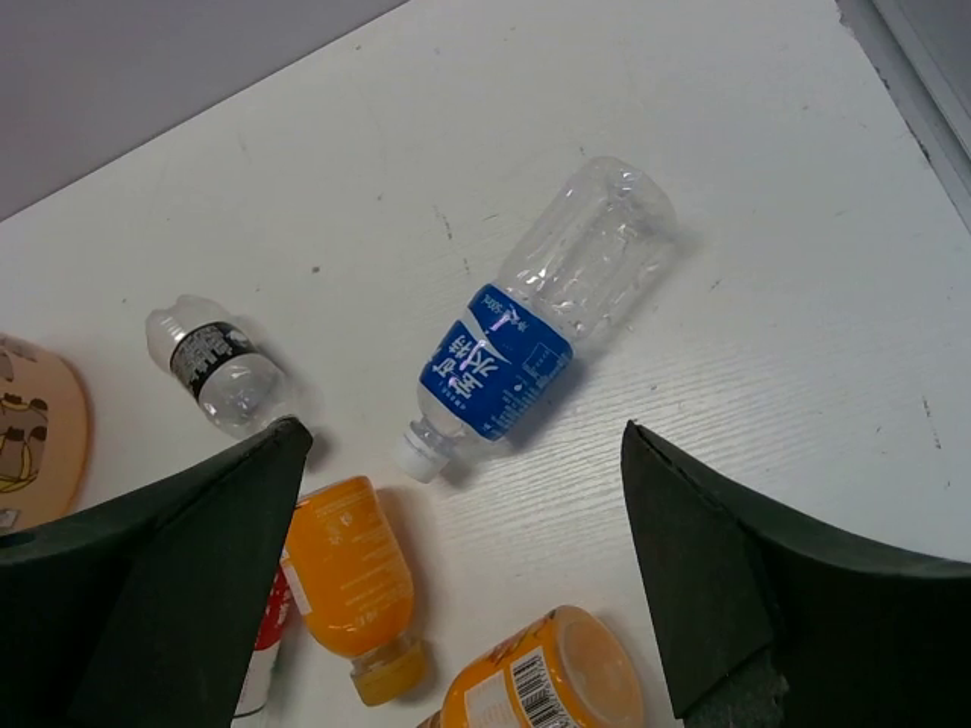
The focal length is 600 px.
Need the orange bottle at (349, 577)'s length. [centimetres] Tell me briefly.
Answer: 12 cm, roughly.
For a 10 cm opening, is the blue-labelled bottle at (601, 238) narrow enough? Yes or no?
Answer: Yes.
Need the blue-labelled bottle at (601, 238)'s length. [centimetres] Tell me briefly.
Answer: around 21 cm
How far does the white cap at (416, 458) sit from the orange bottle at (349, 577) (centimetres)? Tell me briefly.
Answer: ~7 cm
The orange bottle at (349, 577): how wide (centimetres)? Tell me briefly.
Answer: Probably around 6 cm.
